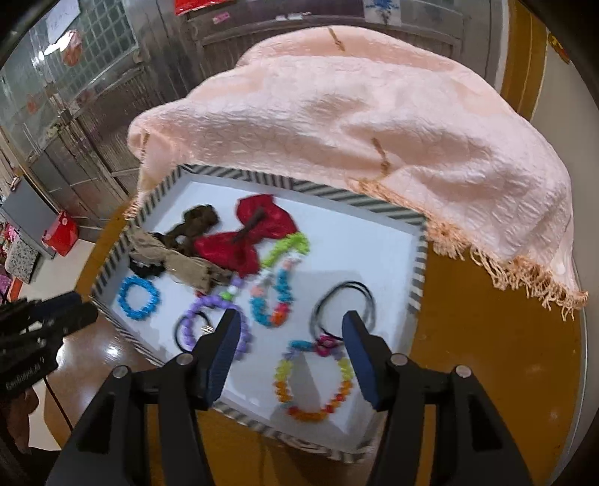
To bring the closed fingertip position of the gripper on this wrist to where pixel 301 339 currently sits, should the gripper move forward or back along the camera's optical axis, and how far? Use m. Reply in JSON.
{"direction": "forward", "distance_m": 0.060}

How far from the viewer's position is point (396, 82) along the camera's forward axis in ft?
0.752

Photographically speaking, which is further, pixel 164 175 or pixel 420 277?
pixel 164 175

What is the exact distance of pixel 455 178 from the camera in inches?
7.49

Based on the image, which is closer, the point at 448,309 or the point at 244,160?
the point at 448,309

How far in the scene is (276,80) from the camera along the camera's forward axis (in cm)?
25.4

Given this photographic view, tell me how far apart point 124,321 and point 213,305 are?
13.0cm

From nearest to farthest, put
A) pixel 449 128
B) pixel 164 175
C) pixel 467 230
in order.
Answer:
1. pixel 449 128
2. pixel 467 230
3. pixel 164 175

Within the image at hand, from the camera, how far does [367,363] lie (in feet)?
0.256

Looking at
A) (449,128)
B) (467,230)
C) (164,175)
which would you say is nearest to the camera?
(449,128)

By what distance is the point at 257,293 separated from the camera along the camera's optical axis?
0.691 ft

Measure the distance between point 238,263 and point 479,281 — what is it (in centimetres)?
26.3

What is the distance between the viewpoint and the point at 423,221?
19.8 centimetres

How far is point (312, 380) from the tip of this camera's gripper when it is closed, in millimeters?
82

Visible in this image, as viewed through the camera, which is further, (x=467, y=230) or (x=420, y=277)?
(x=467, y=230)

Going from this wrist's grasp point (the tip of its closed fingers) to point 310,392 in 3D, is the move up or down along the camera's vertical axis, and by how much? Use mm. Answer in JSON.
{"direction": "down", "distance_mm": 78}

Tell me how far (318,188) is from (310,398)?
7.98 inches

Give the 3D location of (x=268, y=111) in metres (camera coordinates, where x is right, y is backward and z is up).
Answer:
(-0.025, -0.228, 0.167)

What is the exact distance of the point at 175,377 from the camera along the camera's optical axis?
64 millimetres

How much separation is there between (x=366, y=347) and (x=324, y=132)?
24.3 cm

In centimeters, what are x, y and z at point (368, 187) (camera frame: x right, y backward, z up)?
(9.7, -26.1, 8.3)

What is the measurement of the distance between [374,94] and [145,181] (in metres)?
0.356

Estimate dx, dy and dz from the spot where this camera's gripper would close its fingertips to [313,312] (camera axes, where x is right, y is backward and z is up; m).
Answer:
(0.020, -0.071, -0.015)

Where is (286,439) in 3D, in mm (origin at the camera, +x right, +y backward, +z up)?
(-2, -127, -133)

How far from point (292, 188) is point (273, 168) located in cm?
7.8

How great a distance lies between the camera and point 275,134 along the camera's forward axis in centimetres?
25.0

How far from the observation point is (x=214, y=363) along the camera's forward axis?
76 millimetres
